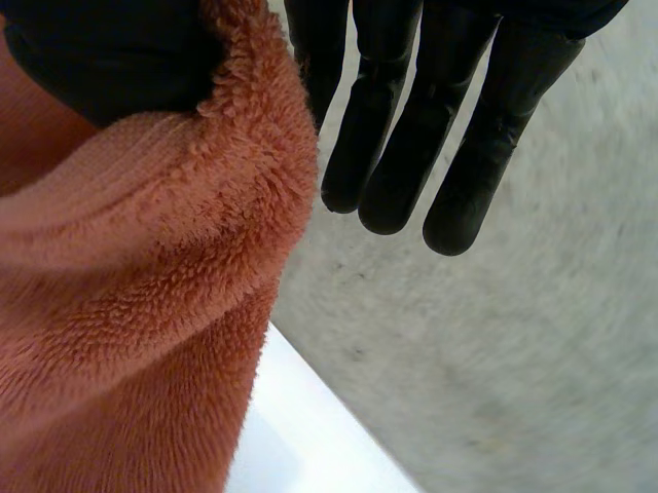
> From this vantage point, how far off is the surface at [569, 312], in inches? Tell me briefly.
Relative to the camera, the surface at [569, 312] sits at a depth of 20.6 inches.
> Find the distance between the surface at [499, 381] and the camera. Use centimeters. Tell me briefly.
The surface at [499, 381] has a depth from the camera of 55.4 centimeters.
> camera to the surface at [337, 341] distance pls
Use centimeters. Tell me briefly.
Relative to the camera, the surface at [337, 341] sits at a depth of 64.4 centimeters.
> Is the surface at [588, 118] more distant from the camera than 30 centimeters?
yes
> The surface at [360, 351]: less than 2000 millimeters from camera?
yes
